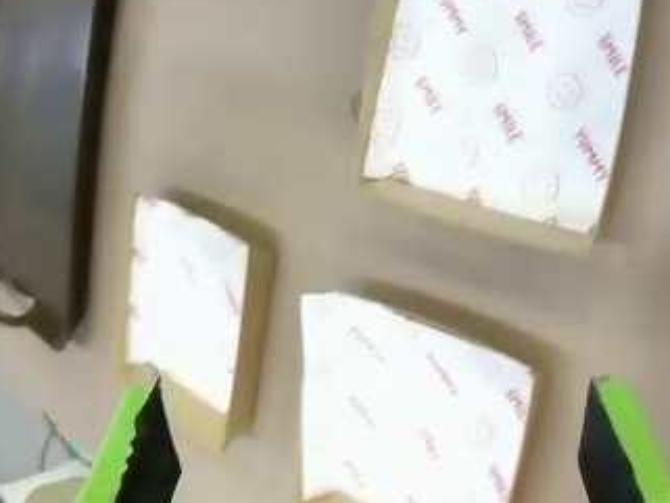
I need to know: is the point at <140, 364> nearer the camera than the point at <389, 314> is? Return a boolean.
false

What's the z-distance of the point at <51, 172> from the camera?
25.4 inches

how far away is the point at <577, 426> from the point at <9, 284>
23.2 inches

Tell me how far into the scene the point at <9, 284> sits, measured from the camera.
28.6 inches

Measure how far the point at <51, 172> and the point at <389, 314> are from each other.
15.7 inches

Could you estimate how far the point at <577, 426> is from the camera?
13.4 inches

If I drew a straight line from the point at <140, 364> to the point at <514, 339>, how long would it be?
12.2 inches

